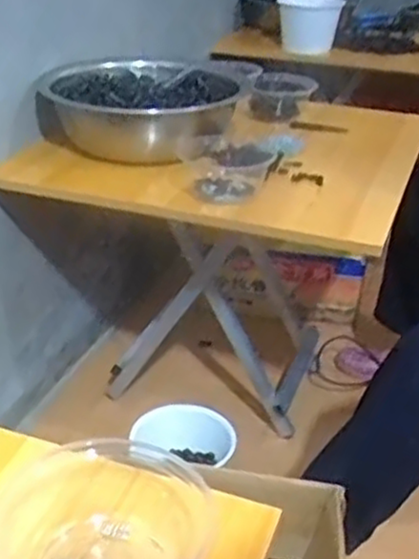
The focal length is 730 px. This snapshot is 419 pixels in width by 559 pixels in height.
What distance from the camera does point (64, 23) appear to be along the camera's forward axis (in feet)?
5.05

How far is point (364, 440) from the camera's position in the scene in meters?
0.96

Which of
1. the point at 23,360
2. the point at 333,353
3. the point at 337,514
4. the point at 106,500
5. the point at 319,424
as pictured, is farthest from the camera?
the point at 333,353

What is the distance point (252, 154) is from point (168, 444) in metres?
0.51

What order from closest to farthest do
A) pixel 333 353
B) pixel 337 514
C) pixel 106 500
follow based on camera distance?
1. pixel 106 500
2. pixel 337 514
3. pixel 333 353

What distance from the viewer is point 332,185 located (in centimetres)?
116.1

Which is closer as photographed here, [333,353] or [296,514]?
[296,514]

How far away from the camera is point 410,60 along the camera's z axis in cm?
200.0

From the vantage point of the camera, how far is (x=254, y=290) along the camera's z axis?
1756mm

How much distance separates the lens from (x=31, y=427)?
1.38 metres

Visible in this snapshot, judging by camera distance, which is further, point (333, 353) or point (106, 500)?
point (333, 353)

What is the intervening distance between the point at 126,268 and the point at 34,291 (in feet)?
1.20

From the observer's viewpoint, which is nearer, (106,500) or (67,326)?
(106,500)

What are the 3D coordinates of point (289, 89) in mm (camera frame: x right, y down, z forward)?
(146, -347, 1376)

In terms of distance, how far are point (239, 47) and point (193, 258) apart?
0.96 m

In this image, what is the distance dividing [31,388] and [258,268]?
1.962ft

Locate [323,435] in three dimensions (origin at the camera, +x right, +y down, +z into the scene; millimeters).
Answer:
(229, 315, 1473)

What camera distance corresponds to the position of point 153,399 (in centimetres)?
145.0

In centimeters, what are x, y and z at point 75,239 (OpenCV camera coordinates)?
(-29.8, -8.9, 162.7)

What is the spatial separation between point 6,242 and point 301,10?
1.15 metres

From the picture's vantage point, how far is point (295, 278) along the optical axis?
5.562 feet

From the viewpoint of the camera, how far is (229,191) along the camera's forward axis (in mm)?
1074

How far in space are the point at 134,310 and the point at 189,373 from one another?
1.233ft
